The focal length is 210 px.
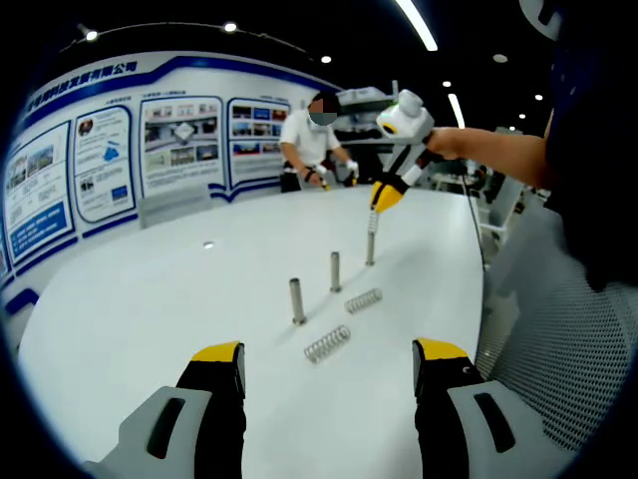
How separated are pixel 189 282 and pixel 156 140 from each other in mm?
2013

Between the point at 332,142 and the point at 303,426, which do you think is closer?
the point at 303,426

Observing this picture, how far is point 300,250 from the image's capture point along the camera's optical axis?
1.472 ft

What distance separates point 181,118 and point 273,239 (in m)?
2.038

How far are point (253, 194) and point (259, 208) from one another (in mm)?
1650

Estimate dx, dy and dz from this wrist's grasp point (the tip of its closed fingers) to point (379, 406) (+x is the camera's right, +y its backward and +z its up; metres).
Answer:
(0.043, -0.018, -0.076)

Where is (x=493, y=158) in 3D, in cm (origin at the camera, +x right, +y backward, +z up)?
(30.2, -26.0, 15.4)

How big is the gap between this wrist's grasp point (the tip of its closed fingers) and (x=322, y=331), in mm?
118

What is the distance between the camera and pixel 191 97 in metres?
1.456

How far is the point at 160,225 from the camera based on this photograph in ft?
2.543

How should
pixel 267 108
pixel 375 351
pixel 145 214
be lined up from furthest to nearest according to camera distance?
1. pixel 267 108
2. pixel 145 214
3. pixel 375 351

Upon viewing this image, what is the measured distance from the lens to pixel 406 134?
26.6 centimetres

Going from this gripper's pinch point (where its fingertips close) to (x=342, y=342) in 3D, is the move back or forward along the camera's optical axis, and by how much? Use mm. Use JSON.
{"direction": "forward", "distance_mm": 94}

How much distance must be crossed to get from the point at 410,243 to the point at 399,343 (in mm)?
313

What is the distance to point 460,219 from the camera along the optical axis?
68.6 cm

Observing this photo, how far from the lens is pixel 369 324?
23.4 cm

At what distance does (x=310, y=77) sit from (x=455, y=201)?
2850mm

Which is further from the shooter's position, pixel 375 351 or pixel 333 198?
pixel 333 198

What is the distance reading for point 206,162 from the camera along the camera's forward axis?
73.37 inches

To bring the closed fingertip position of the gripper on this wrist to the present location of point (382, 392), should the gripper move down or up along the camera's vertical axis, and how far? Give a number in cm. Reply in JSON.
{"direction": "down", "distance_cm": 7.0}

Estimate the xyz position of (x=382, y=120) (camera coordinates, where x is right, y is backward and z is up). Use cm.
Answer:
(9.1, -27.9, 19.4)

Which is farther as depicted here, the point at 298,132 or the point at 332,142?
the point at 332,142

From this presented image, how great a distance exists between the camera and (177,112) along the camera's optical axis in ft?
4.641

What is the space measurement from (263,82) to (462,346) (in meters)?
2.973

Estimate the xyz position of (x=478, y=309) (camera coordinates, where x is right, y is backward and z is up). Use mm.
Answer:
(220, -230, -91)

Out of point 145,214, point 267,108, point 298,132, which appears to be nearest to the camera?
point 145,214

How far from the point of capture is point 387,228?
584 millimetres
